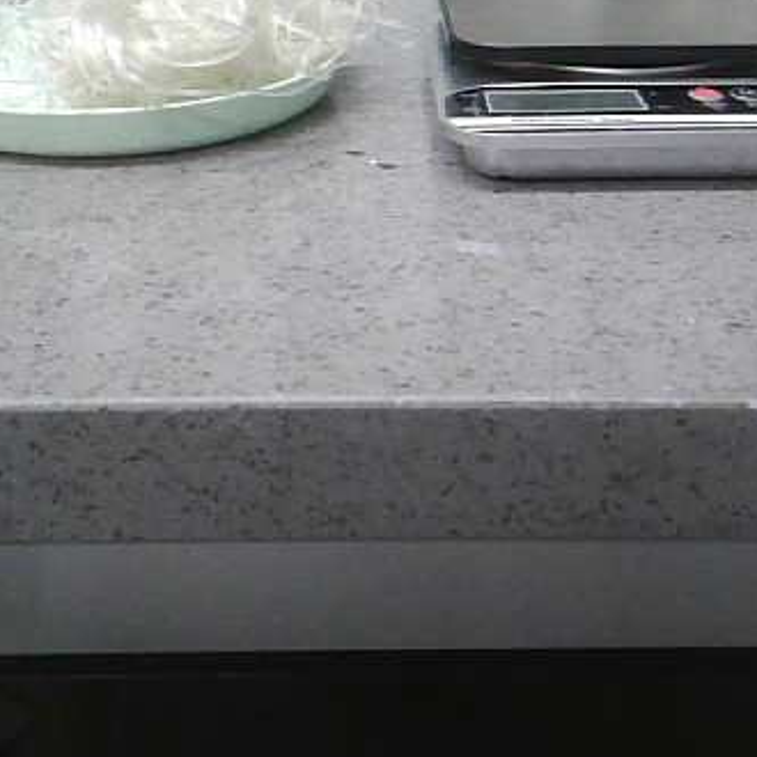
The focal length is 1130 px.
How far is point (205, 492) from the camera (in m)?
0.267
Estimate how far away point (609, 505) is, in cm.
26.8
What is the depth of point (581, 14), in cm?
85.1
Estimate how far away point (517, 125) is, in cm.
37.2
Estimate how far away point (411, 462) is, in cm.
26.4
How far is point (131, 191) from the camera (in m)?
0.385
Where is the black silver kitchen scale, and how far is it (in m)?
(556, 72), 0.420 m
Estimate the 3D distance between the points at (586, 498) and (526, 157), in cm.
13.1
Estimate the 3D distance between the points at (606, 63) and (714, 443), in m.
0.183
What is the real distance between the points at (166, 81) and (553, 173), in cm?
13.5
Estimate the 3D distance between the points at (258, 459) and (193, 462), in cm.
1.5
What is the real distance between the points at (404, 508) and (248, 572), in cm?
5.5
